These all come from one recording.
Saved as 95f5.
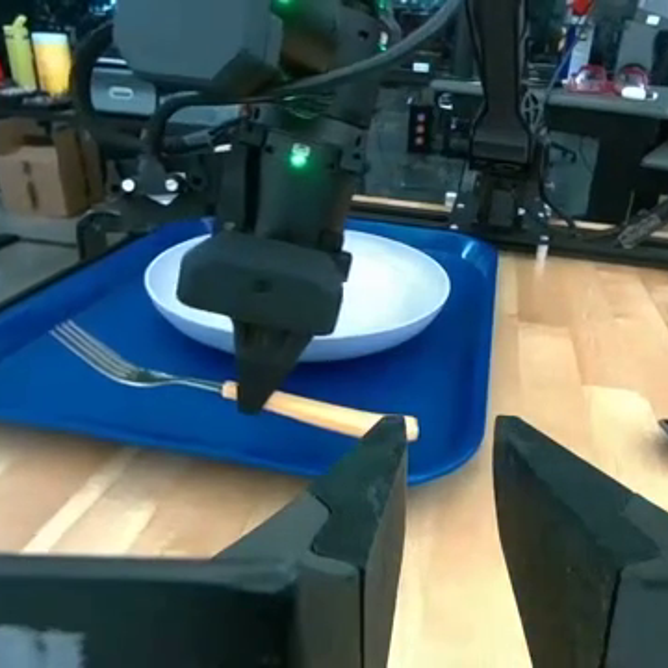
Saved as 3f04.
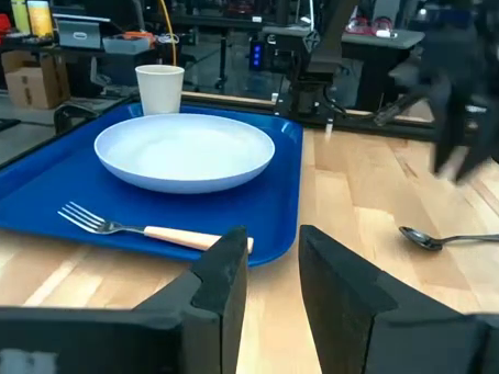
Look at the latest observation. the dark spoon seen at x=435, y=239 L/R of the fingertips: right
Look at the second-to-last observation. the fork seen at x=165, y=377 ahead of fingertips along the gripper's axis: 285 mm
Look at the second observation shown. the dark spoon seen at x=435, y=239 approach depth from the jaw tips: 241 mm
